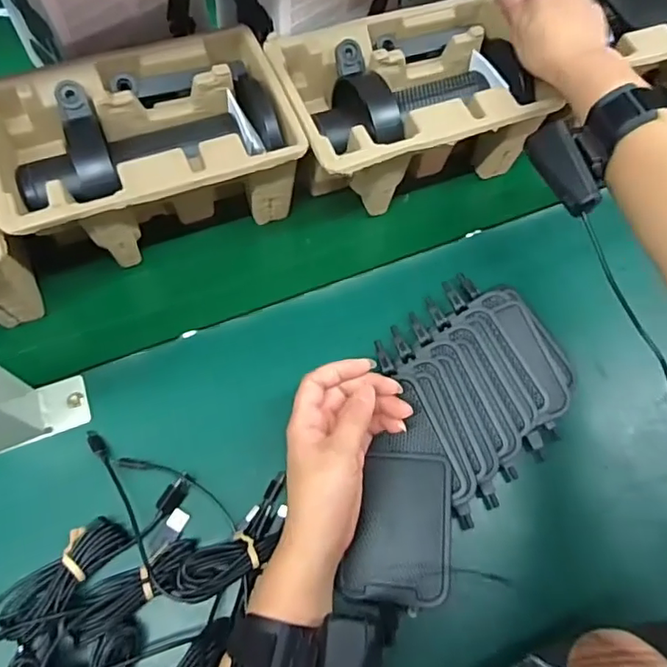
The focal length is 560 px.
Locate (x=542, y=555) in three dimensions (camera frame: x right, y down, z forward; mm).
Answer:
(168, 178, 451)

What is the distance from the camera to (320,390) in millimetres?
402

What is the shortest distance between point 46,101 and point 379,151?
0.264 meters

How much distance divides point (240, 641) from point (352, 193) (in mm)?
379

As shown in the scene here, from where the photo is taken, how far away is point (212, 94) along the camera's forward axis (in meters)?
0.454

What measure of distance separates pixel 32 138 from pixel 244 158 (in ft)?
0.598

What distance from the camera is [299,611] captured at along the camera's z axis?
0.345m

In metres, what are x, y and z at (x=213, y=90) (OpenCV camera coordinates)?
(-0.099, -0.200, 0.451)

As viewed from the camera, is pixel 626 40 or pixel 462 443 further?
pixel 626 40

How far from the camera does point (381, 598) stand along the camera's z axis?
39.4 cm

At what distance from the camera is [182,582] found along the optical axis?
0.369 meters

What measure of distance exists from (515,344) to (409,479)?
0.139m

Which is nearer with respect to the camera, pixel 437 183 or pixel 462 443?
pixel 462 443

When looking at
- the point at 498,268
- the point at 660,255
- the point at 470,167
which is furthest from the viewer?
the point at 470,167

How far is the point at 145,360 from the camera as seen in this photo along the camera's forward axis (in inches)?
18.19

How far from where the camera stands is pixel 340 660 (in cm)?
32.3

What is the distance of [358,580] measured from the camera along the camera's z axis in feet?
1.311

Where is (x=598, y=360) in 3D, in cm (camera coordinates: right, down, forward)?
(22.9, 2.3, 47.8)

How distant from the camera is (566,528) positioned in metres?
0.459

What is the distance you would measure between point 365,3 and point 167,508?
0.473m

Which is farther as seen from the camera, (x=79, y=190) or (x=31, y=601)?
(x=79, y=190)

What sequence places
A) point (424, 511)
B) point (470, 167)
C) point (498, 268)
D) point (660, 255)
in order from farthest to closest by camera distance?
point (470, 167), point (498, 268), point (424, 511), point (660, 255)

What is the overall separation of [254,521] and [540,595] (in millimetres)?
229
